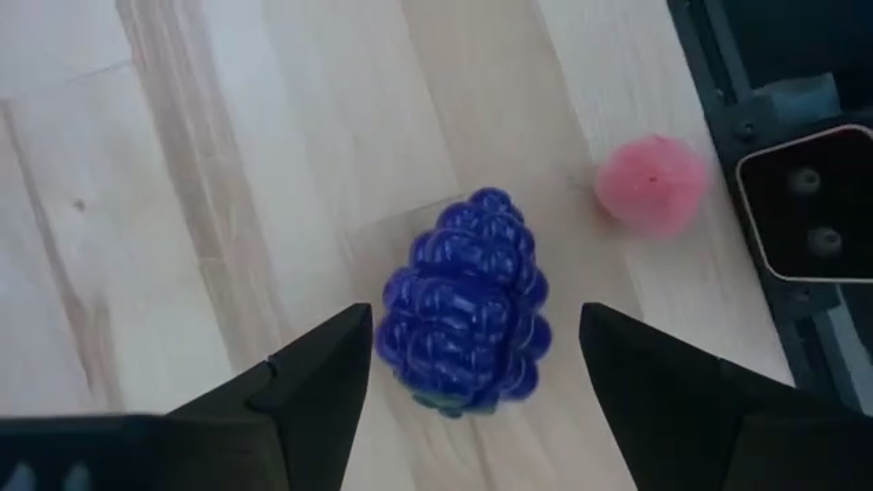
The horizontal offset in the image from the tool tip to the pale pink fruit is 5.2 centimeters right.
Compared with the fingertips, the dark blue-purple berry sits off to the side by 0.2 centimeters left.
